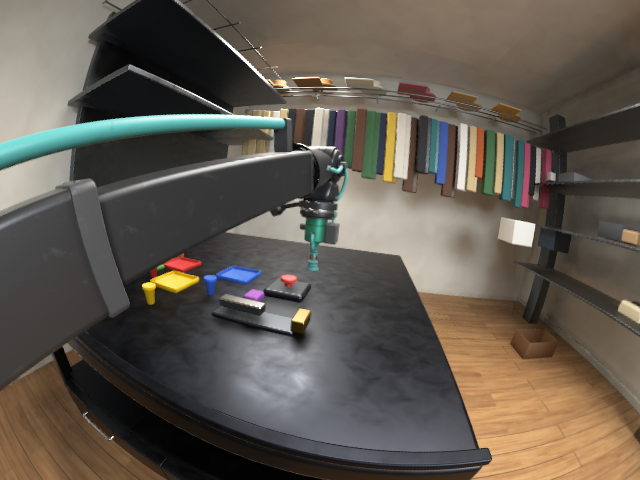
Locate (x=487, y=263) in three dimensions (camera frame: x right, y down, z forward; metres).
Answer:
(2.430, 0.341, 3.071)

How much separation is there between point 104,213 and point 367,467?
0.402 m

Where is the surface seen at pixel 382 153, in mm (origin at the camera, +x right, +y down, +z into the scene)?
(611, -846, 2303)

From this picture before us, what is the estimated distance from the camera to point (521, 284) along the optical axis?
2985mm

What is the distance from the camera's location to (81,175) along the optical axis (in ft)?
3.628

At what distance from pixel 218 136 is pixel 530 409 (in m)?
3.688

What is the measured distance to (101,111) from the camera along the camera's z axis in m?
1.124

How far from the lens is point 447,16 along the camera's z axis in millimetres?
1388

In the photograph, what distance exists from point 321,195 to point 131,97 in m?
1.527

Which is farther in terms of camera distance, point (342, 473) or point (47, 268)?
point (342, 473)

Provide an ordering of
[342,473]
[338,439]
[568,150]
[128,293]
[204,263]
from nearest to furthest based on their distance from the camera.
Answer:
[342,473], [338,439], [128,293], [204,263], [568,150]

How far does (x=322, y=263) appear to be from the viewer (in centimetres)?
128.8

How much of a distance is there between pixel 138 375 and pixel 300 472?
0.327 metres

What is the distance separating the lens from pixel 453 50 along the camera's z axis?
74.63 inches

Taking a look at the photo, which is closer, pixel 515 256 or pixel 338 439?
pixel 338 439

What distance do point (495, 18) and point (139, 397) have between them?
9.849ft

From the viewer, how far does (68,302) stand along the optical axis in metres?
0.080

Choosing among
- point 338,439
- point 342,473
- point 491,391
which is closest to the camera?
point 342,473

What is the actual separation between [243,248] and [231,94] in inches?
79.35

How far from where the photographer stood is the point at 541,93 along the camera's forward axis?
1.961 m

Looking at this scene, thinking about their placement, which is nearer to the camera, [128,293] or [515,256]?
[128,293]

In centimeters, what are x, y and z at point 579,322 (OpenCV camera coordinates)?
(289.9, 92.2, 160.5)

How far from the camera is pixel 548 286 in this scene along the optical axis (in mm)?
2151
